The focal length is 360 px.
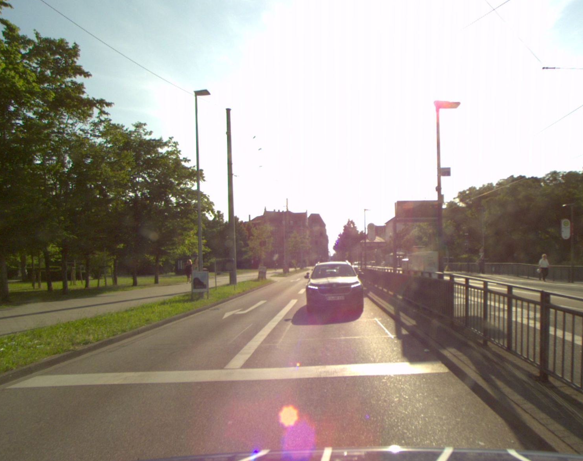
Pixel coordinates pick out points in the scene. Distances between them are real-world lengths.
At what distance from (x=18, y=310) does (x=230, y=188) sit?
43.6 ft

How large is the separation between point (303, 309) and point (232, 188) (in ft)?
42.3

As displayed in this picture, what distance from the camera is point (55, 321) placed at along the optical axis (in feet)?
34.2

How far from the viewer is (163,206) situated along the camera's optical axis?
2398 cm

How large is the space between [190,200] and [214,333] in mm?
16540

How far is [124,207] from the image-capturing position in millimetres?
26878

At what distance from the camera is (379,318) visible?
30.7 ft

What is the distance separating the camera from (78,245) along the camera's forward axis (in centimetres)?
2179

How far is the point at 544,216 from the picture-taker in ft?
123

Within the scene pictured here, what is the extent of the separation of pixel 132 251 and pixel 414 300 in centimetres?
1979

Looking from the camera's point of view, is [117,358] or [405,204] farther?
[405,204]

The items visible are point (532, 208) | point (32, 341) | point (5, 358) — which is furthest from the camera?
point (532, 208)

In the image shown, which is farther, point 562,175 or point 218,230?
point 218,230

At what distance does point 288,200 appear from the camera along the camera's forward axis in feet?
179

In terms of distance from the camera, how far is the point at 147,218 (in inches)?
936

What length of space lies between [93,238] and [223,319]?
10.4 metres

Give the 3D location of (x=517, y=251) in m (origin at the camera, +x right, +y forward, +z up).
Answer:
(30.44, 44.81, -2.83)

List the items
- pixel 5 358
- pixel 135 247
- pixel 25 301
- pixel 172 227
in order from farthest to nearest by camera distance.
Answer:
pixel 172 227
pixel 135 247
pixel 25 301
pixel 5 358

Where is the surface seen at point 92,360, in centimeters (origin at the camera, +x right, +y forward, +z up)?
(-366, 685, -245)

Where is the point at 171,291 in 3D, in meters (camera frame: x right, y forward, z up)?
(-6.51, 20.16, -3.40)

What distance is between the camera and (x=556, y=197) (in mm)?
36670

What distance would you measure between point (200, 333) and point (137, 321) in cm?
250
